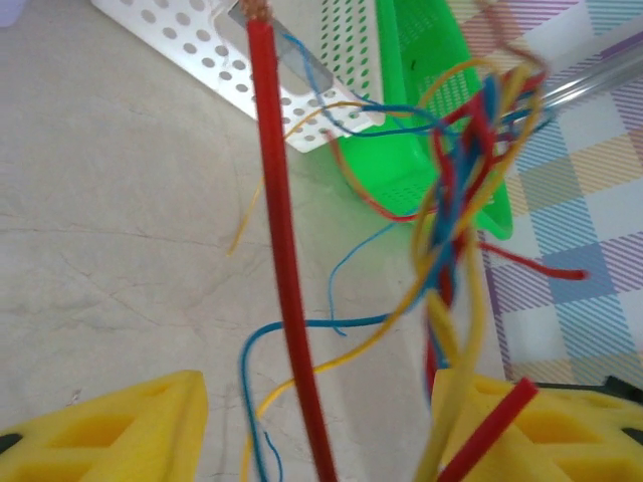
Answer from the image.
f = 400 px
Input: camera to the white basket at pixel (x=195, y=32) distance pls
1) 0.246 metres
2) 0.474 metres
3) 1.771 metres
4) 0.917 metres
Output: 1
Input: How much should the claw move across and up or down to aim at the white basket at pixel (x=195, y=32)?
1) 0.076 metres to the left, 0.083 metres down
2) 0.076 metres to the right, 0.083 metres down
3) 0.076 metres to the right, 0.083 metres up
4) 0.076 metres to the left, 0.083 metres up
Output: 4
